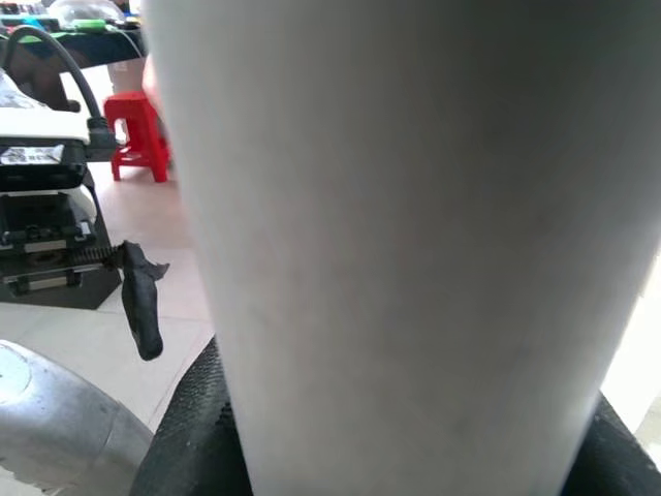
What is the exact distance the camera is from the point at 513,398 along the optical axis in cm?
5.3

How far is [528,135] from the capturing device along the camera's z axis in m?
0.042

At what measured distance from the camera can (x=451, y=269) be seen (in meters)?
0.046

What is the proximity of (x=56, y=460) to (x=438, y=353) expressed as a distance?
1.252ft

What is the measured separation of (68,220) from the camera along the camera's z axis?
22.4cm

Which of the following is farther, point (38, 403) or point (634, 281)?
point (38, 403)

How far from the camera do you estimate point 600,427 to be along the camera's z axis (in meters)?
0.064

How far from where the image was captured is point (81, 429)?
1.077 feet

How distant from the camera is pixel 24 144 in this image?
0.649ft

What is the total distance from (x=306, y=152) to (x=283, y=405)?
1.37 inches

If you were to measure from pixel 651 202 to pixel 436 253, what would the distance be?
0.025 meters

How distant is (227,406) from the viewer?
64mm

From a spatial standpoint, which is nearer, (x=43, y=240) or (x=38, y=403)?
(x=43, y=240)

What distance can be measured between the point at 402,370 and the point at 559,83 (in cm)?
3.6

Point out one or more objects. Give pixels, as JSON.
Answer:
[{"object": "red stool", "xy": [139, 128]}]

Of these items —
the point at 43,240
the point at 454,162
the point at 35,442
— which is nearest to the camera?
the point at 454,162

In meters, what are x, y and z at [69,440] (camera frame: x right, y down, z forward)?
(-0.200, 0.153, 0.323)

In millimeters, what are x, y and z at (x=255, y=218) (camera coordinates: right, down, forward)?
(-9, -3, 49)
